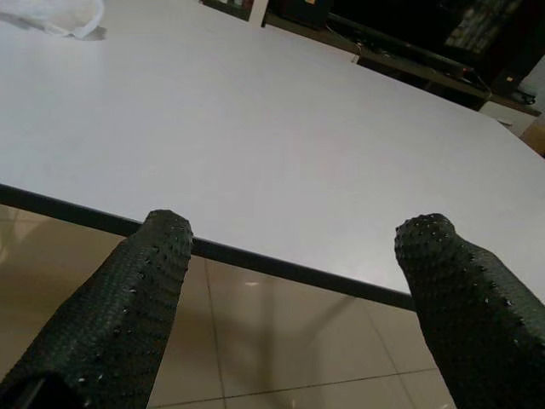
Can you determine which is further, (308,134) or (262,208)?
(308,134)

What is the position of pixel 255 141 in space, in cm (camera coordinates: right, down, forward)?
(-1.8, -5.9, 34.6)

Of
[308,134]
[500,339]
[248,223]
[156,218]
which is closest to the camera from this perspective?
[500,339]

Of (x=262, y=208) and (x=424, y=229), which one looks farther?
(x=262, y=208)

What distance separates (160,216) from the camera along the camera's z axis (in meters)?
0.091

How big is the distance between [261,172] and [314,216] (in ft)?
0.208

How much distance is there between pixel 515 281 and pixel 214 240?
18.5cm

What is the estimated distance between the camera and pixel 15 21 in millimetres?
375

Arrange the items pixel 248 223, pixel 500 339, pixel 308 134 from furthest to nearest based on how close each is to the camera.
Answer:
pixel 308 134, pixel 248 223, pixel 500 339

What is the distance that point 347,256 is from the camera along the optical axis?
0.867 feet

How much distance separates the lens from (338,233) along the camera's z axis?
28.0cm

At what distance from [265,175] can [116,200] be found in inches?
5.02

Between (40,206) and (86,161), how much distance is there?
0.047 metres

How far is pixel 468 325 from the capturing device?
0.229 ft

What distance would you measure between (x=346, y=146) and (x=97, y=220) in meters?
0.286

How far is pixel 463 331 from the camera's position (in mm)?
71

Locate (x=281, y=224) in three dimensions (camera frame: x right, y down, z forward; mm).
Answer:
(7, 18, 266)

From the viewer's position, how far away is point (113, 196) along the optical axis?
230mm

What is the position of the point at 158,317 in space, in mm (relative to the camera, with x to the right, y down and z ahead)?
(-25, 25, 74)

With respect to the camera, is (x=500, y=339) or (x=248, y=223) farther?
(x=248, y=223)

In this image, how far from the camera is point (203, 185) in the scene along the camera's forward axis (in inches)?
10.64

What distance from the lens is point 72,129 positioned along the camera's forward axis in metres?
0.266

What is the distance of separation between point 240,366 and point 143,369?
0.913 metres
